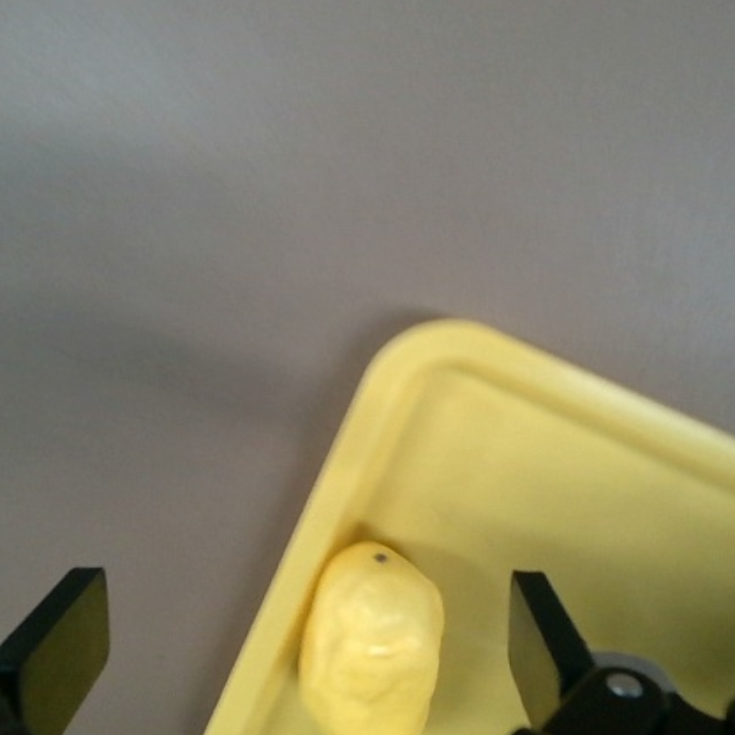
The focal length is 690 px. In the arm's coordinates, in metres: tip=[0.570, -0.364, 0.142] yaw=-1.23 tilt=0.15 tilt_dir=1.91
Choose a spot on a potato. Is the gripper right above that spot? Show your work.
Potato: pixel (372, 649)
Where the gripper would land: (372, 476)
Offset right in the image ≈ 0.002 m
Offset up in the image ≈ -0.063 m
Image right, in the arm's axes = (cos(yaw), sin(yaw)) = (cos(-1.23), sin(-1.23)) = (0.334, -0.942)
Image up, in the arm's axes = (-sin(yaw), cos(yaw)) = (0.942, 0.334)
Move = offset right * image right + offset up * image up = 0.002 * (0.334, -0.942) + (-0.063) * (0.942, 0.334) = (-0.059, -0.023) m
Target = tip + move = (0.570, -0.364) + (-0.059, -0.023) = (0.511, -0.387) m
Distance to move = sqrt((-0.059)^2 + (-0.023)^2) = 0.063 m
Lined up (within 0.02 m)? 0.063 >= 0.02, so no
